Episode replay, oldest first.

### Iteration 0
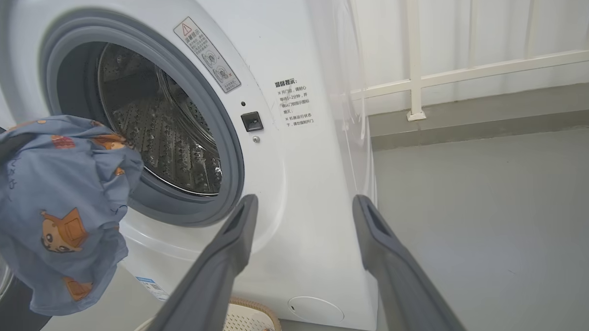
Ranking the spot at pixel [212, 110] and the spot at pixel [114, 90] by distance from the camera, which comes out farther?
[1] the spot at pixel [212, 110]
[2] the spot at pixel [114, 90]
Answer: 2
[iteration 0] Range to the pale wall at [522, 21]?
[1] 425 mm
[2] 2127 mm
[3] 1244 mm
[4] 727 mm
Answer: 4
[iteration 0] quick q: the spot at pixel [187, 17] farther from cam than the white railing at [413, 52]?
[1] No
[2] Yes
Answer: 1

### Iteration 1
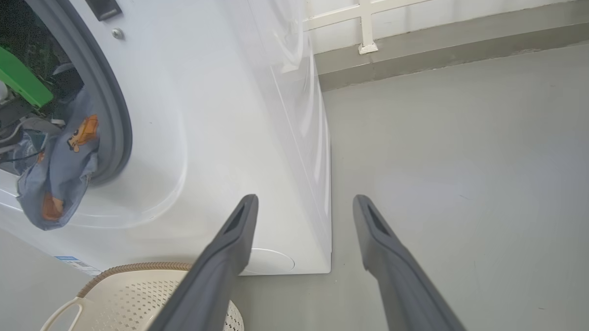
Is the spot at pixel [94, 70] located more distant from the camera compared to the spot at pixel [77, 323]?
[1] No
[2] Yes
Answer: 1

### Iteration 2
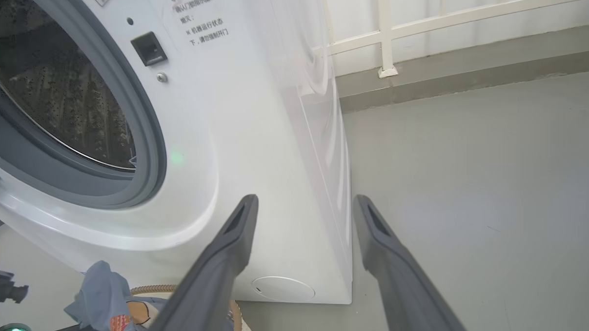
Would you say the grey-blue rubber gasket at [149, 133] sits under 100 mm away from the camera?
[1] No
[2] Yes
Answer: 1
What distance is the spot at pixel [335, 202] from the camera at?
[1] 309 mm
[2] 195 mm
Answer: 1
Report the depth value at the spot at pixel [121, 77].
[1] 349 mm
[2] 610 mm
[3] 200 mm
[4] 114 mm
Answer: 3
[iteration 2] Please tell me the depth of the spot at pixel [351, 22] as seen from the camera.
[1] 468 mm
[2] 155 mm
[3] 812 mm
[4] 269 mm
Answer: 3

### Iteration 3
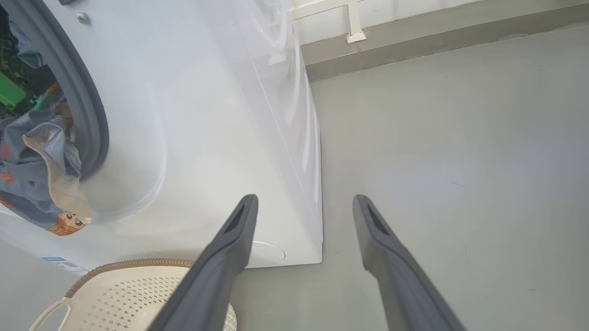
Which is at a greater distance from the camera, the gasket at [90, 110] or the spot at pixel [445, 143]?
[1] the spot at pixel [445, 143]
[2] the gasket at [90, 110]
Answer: 1
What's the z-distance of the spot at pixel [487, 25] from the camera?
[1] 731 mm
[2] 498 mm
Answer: 1
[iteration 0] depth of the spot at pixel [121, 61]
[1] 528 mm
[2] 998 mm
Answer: 1
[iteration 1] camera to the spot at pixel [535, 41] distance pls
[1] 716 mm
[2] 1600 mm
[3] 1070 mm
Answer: 1

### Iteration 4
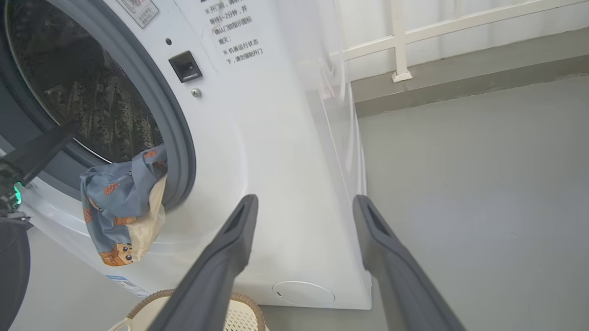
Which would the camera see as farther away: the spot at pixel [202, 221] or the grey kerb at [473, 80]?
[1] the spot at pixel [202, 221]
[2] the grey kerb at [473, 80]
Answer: 2

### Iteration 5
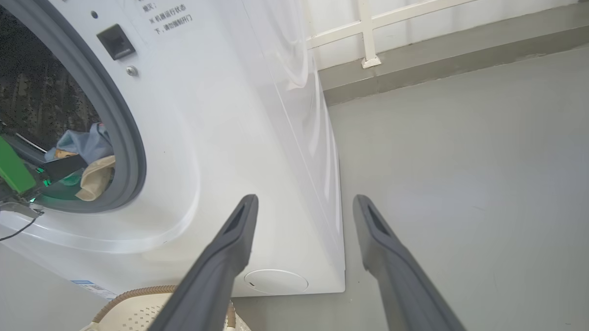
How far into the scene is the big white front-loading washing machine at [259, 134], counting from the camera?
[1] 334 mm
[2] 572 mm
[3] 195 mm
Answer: 3
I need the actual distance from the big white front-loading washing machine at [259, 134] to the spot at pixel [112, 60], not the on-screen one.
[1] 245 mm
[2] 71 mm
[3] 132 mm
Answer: 3
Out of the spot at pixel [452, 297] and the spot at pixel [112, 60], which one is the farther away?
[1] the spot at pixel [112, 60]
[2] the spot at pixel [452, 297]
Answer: 2
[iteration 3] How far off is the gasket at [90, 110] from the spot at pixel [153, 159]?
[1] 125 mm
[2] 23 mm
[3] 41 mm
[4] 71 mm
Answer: 4
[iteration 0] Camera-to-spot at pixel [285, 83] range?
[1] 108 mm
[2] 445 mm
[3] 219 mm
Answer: 3
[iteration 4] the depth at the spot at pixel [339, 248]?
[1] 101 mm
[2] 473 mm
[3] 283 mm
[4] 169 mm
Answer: 3
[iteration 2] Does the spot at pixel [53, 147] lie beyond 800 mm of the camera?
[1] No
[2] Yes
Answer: 1
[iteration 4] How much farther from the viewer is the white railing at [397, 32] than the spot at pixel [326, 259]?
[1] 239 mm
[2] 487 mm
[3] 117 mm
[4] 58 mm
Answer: 2
